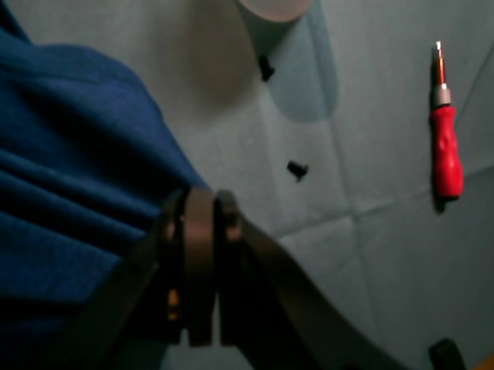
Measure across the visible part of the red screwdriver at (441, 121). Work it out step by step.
True size ~ 13.6 cm
Edge pixels: (433, 55), (451, 198)
Size in the image = sqrt((451 - 433)**2 + (198 - 55)**2) = 144 px
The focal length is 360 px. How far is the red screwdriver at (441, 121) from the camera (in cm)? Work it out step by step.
Distance = focal length * true size / size in the image = 360 * 13.6 / 144 = 34.0 cm
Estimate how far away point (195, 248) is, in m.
0.095
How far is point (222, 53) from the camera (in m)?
0.245
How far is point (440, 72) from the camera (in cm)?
32.8
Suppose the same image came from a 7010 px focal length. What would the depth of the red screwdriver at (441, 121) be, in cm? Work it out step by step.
Distance = focal length * true size / size in the image = 7010 * 13.6 / 144 = 662.1 cm
